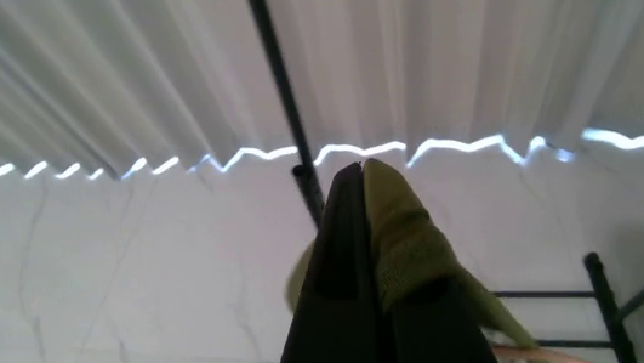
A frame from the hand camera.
Q1. How far into the scene is point 598,333, counting from the camera?
A1. About 3.5 feet.

Q2. How far does point 46,51 lie from the point of view of this shot?
A2. Depth: 4.4 feet.

Q3. Compute the depth of point 482,117 in camera coordinates.
A3. About 4.7 feet.

Q4. What's the depth of point 446,149 in this frame?
A4. About 5.1 feet from the camera.

Q5. Which is further off, point 241,193 or point 603,40?
A5. It would be point 241,193.

Q6. Looking at this photo, what's the depth of point 632,322?
A6. The camera is 3.5 feet from point 632,322.

